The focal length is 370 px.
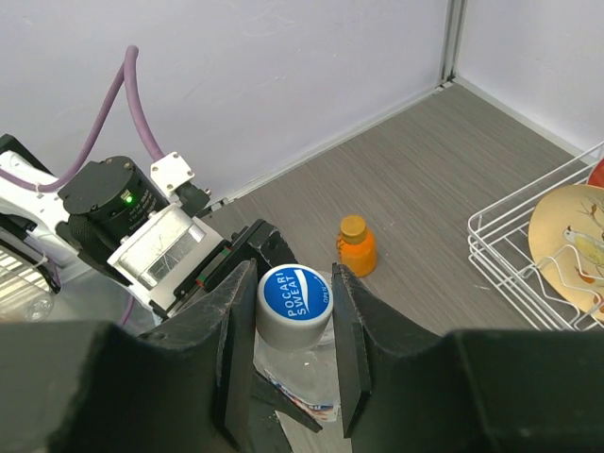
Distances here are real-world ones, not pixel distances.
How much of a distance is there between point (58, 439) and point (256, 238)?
0.212 meters

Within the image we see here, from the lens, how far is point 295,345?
0.124 meters

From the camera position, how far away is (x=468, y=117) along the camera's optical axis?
801mm

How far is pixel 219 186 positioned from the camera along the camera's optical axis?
33.29 inches

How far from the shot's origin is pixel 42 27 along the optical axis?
502mm

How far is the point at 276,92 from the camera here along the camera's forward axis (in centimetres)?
74.7

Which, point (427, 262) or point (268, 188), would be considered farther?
point (268, 188)

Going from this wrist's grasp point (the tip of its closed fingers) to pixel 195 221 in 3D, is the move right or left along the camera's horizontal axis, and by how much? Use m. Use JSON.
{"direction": "left", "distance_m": 0.061}

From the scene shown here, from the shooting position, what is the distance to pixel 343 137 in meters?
0.848

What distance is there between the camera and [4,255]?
68.3cm

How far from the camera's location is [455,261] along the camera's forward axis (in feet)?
2.021

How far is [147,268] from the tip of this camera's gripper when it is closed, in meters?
0.084

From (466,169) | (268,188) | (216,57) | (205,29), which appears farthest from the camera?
(268,188)

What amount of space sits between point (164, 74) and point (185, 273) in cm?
51.0

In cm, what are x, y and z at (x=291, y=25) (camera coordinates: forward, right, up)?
(66.1, -2.2, 36.2)

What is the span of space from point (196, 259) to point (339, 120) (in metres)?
0.719

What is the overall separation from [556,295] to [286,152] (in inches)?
23.48

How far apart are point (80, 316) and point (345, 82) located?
0.717 m

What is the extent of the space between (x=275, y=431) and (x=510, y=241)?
47.2cm

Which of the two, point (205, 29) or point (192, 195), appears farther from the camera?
point (205, 29)

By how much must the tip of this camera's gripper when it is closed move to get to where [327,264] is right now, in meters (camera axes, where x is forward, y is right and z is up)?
(0.508, 0.045, -0.051)

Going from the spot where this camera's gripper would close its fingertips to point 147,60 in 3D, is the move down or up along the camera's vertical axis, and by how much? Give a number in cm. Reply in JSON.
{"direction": "up", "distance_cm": 28.5}

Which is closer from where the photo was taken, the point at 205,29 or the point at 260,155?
the point at 205,29

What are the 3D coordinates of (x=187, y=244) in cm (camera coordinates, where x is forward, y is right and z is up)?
(19.3, -6.1, -1.0)

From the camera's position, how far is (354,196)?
733 mm

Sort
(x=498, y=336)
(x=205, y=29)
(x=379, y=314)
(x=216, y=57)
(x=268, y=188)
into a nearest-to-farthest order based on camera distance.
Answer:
(x=498, y=336)
(x=379, y=314)
(x=205, y=29)
(x=216, y=57)
(x=268, y=188)

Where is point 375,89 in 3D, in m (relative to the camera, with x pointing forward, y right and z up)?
(0.861, 0.168, 0.320)
